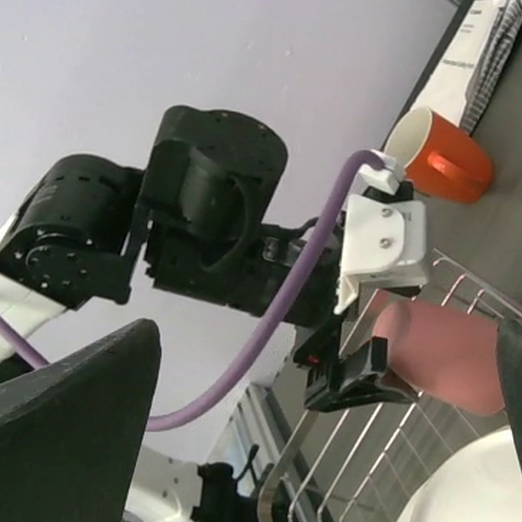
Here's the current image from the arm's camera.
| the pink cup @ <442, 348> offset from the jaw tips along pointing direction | 0.13 metres. |
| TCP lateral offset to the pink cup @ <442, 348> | Right by 0.08 metres. |
